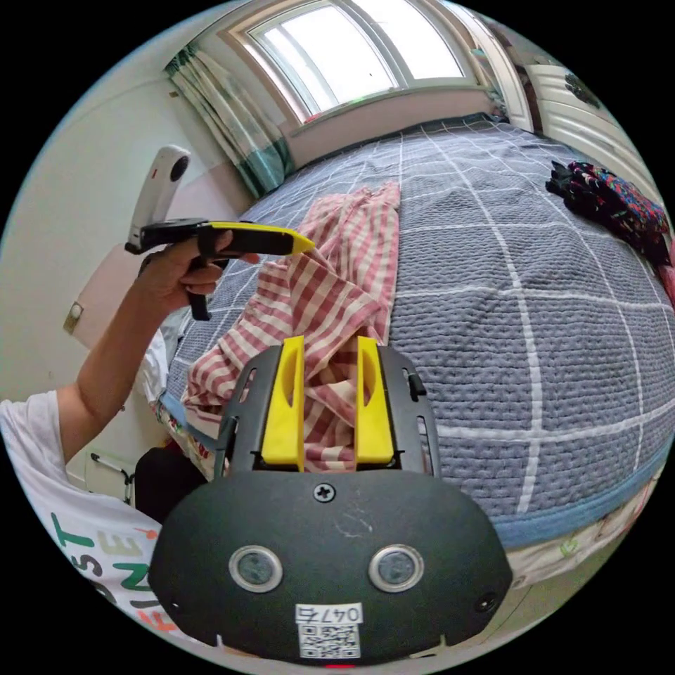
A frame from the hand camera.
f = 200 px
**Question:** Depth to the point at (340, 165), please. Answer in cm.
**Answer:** About 86 cm.

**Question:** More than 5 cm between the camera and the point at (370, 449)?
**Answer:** yes

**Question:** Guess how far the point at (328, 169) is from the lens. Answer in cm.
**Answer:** 91 cm, roughly.

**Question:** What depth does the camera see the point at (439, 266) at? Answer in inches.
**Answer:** It's roughly 9 in from the lens.

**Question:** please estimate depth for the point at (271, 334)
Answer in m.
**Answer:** Close to 0.25 m.

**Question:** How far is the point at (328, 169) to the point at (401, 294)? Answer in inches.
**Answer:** About 46 in.

